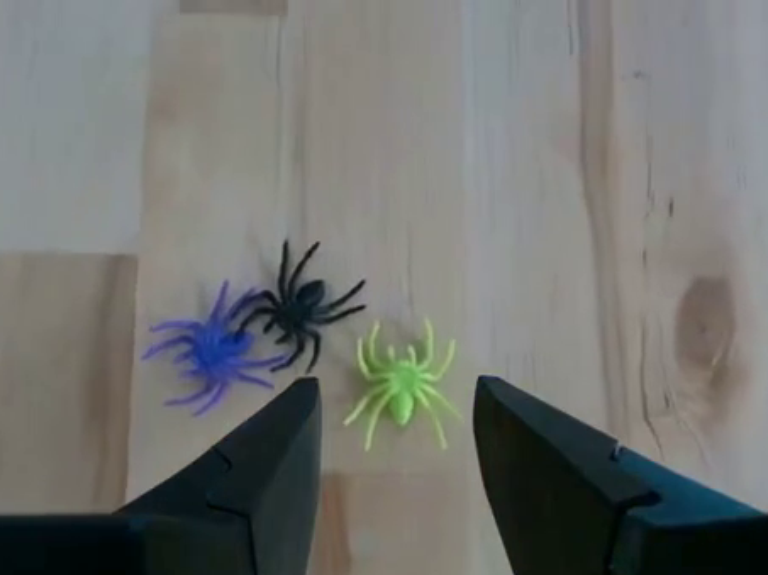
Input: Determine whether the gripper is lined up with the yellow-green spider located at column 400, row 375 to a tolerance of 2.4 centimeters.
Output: yes
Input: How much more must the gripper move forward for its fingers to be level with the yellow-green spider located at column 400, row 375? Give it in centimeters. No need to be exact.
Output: 3 centimeters
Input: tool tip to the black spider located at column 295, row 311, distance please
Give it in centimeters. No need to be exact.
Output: 5 centimeters
